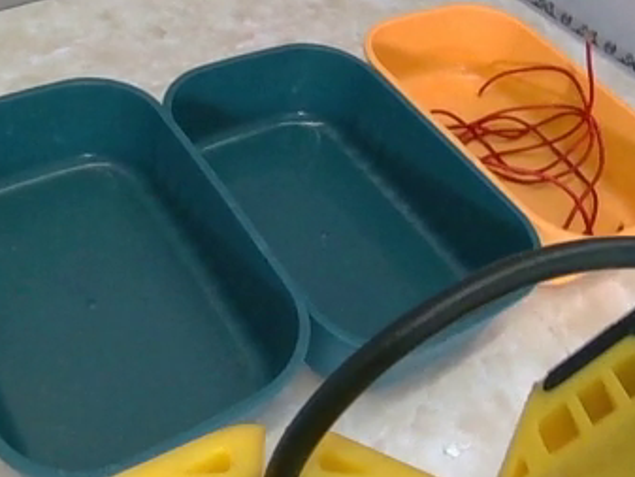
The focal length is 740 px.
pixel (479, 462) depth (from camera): 0.425 meters
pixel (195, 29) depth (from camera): 0.628 meters
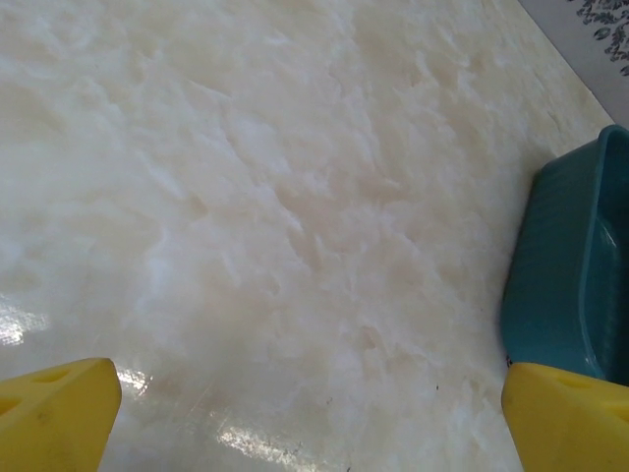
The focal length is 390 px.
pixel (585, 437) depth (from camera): 0.068 meters
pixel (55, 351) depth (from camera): 0.148 meters
